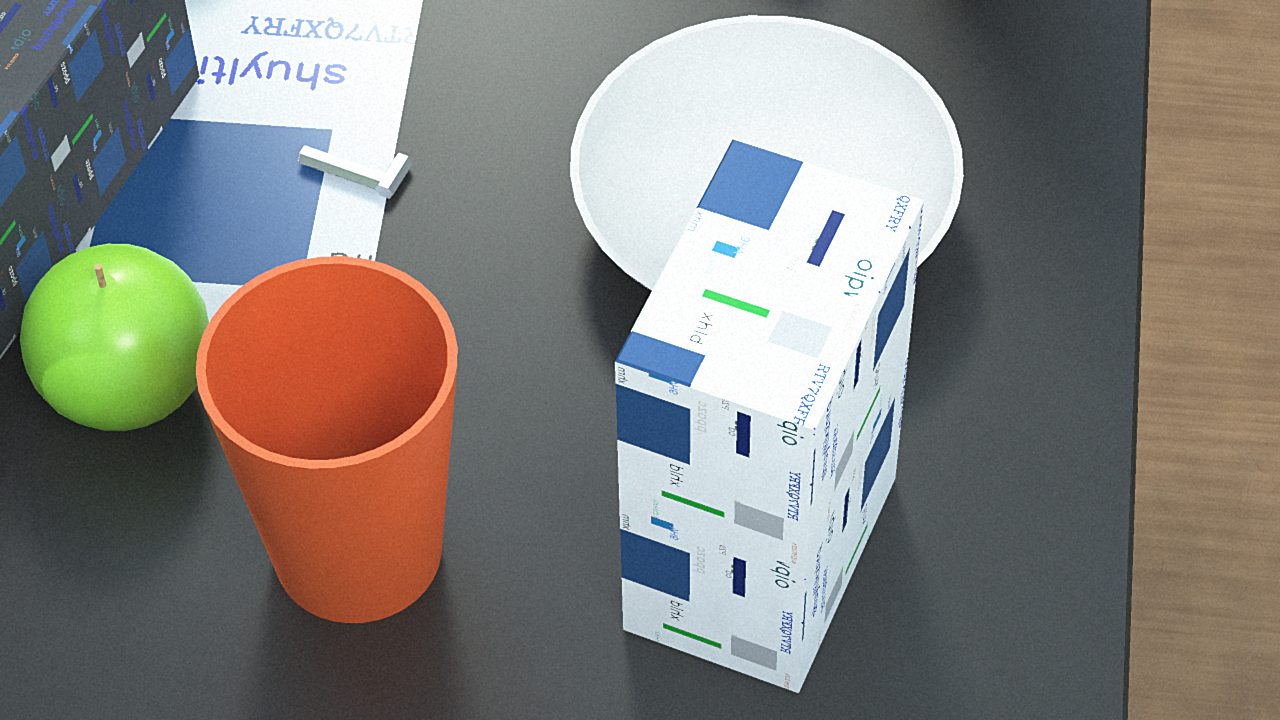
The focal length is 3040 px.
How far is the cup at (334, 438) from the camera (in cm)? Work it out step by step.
Physical span ≈ 7.5 cm
Endpoints: (214, 428), (449, 448)
Apparent span = sqrt((449 - 214)^2 + (448 - 428)^2) = 236 px
Depth = focal length * physical span / apparent span = 3040 * 7.5 / 236 = 96.6 cm
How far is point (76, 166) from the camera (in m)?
1.083
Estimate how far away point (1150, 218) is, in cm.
206.3
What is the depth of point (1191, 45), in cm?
215.3
